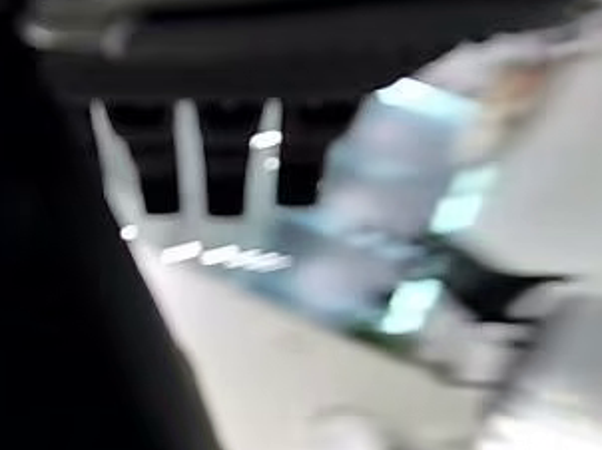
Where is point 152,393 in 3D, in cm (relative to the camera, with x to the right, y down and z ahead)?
(-1.8, 2.0, 7.1)

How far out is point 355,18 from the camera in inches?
2.60

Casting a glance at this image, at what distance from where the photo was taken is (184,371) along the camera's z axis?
77mm

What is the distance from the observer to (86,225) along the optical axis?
0.064 metres

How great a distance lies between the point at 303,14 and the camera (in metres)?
0.064

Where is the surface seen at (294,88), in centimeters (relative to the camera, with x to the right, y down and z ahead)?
(-0.1, -1.8, 8.0)

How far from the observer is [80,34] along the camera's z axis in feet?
0.197

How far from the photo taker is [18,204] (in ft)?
0.188

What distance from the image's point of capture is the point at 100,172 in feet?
0.236

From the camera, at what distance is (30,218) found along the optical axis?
58 millimetres

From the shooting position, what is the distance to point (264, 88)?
8.0cm
